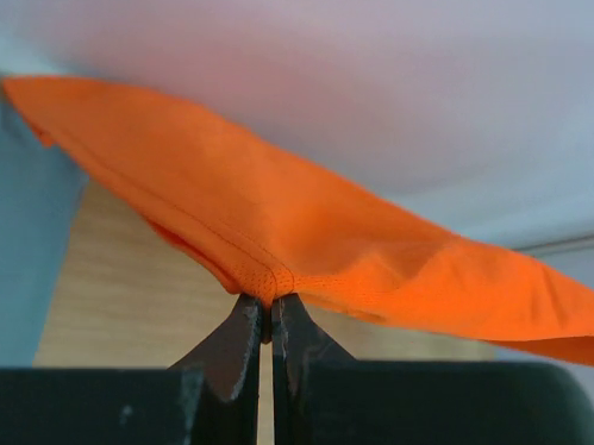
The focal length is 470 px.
What's the depth of pixel [527, 212] in this frame? I need it in mm.
Its depth is about 815 millimeters.
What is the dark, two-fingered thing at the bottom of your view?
Your gripper.
Not the pixel distance, the real one: how far is pixel [527, 212] from the spot at [126, 287]? I need it in mm.
Looks like 677 millimeters.
When you look at this picture and think about how far things are from the camera, which would you say is nearer, pixel [258, 81] or pixel [33, 269]?
That's pixel [33, 269].
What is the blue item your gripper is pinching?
It's orange, not blue.
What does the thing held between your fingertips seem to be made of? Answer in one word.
Fabric
Which object lies further away from the lens, pixel [585, 177] or pixel [408, 57]?
Pixel [585, 177] lies farther out.
